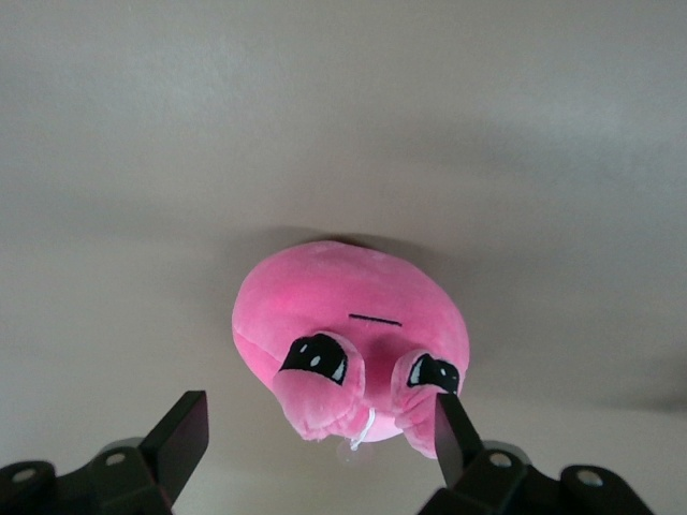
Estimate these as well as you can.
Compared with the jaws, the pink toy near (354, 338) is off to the right.
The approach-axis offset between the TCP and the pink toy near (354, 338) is 0.098 m.
